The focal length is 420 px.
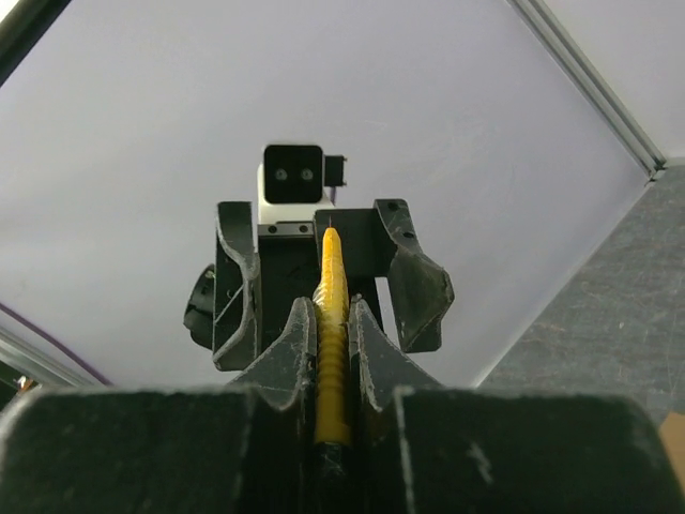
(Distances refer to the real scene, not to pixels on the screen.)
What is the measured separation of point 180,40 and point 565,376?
802 mm

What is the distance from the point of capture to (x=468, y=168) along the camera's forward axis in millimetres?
779

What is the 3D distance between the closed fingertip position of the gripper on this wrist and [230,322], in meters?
0.082

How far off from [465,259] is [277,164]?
608 millimetres

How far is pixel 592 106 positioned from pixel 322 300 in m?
0.874

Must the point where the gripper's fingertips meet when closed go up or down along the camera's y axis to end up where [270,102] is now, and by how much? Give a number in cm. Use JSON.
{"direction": "up", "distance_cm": 27.5}

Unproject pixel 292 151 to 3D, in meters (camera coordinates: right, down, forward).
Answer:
(-0.032, -0.071, 0.282)

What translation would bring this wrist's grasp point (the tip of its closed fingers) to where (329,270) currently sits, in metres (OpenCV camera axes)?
(-0.002, -0.013, 0.010)

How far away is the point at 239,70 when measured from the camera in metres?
0.671

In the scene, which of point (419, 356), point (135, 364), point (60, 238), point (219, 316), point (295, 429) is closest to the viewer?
point (295, 429)

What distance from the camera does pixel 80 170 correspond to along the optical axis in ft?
2.140

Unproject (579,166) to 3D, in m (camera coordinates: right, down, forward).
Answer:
(0.472, -0.180, 0.819)

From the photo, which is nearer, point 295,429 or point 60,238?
point 295,429

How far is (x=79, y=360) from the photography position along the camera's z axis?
708 mm

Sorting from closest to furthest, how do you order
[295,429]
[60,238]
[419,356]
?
[295,429] → [60,238] → [419,356]

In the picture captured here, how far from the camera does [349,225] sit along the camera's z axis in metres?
0.270

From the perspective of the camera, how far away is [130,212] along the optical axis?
679 millimetres

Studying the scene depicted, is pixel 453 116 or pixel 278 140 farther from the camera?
pixel 453 116

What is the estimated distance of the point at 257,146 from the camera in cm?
69.9

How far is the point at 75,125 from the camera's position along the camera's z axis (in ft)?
2.097

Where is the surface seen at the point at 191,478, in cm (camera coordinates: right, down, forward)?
(-1.1, 1.6, 3.0)

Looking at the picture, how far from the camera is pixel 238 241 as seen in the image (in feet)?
0.732

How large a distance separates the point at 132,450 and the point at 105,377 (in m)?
0.818

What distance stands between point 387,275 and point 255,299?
95mm

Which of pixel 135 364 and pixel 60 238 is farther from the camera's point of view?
pixel 135 364

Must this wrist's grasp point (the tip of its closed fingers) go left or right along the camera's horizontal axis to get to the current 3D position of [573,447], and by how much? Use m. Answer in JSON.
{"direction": "right", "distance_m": 0.020}

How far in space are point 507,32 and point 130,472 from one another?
2.890ft
